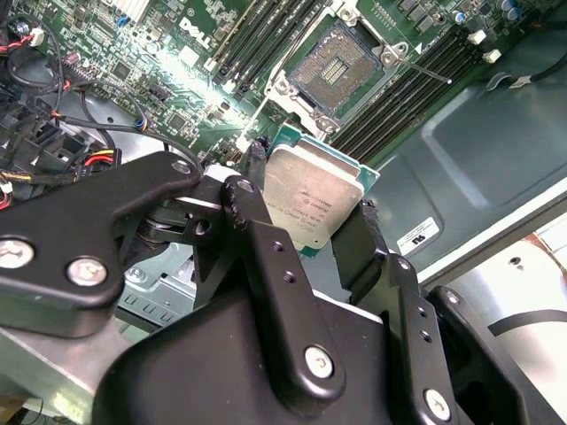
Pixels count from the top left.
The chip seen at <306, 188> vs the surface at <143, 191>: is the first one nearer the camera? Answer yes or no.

no

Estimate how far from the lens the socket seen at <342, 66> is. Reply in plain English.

Approximately 27.9 cm.

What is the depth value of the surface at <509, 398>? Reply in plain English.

Close to 8.5 cm.

